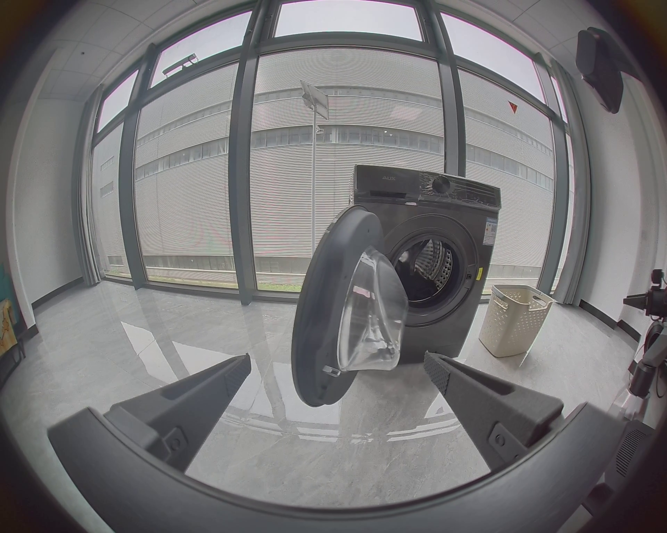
(1) I need to know if the spot at (281, 148) is closer than 0.4 m to the camera. (Y/N)
Solution: N
(2) what depth is the spot at (247, 168) at
In metres, please. Round it.
Solution: 1.09 m
(3) I want the one farther from the camera, the spot at (318, 345) or the spot at (262, 223).
Solution: The spot at (262, 223)
(4) Could you figure out which of the spot at (168, 210) and the spot at (279, 329) is farther away?
Solution: The spot at (168, 210)
(5) What distance is there between the spot at (247, 168) and the spot at (249, 399)? In metres, please. Round it.
Solution: 1.34 m
(6) Estimate the distance between the camera and the spot at (249, 399). In metres, please. Round it.
Solution: 0.58 m
(7) Compute the norm of the vector from the spot at (262, 223) to the spot at (279, 329). In metres, please. Round it.
Solution: 0.75 m
